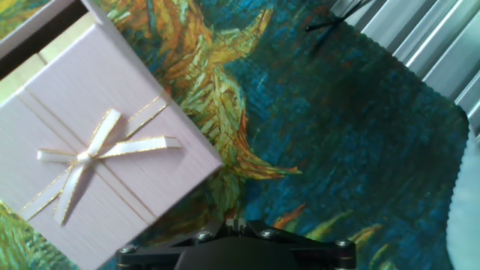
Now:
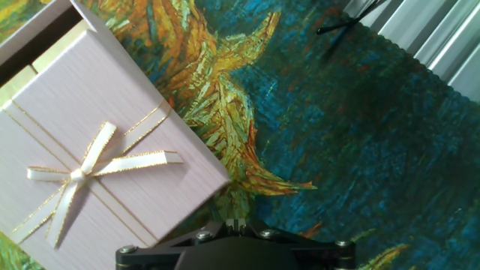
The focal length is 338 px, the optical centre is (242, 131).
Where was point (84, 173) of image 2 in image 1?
[90, 155]
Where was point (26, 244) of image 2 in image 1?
[35, 221]
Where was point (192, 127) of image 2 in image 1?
[188, 115]
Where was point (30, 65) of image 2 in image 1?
[37, 54]
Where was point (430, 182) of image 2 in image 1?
[403, 169]
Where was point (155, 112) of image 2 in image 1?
[157, 101]
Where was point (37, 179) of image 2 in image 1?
[46, 160]
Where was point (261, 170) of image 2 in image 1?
[251, 156]
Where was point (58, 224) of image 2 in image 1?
[64, 203]
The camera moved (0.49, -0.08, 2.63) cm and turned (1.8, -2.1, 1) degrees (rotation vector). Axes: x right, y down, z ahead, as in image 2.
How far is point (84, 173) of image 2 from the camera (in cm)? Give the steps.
Same point in image 1: (90, 155)
Lens distortion: small
With the camera's turn undone = (90, 155) rotated by (-1.8, 2.1, -1) degrees = (105, 168)
Shift in x = 105 − 84 = 21 px
Pixels from centre = 105 − 242 = -137 px
Depth = (focal length × move right − pixels from centre × move ahead) ÷ shift = (338 × 0.49 − (-137) × 2.63) ÷ 21 = (165.62 − (-360.31)) ÷ 21 = 525.93 ÷ 21 = 25.0 cm
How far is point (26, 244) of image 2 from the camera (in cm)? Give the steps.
Same point in image 1: (35, 221)
Lens distortion: small
With the camera's turn undone = (35, 221) rotated by (-1.8, 2.1, -1) degrees = (52, 234)
Shift in x = 52 − 26 = 26 px
Pixels from centre = 52 − 242 = -190 px
Depth = (focal length × move right − pixels from centre × move ahead) ÷ shift = (338 × 0.49 − (-190) × 2.63) ÷ 26 = (165.62 − (-499.7)) ÷ 26 = 665.32 ÷ 26 = 25.6 cm
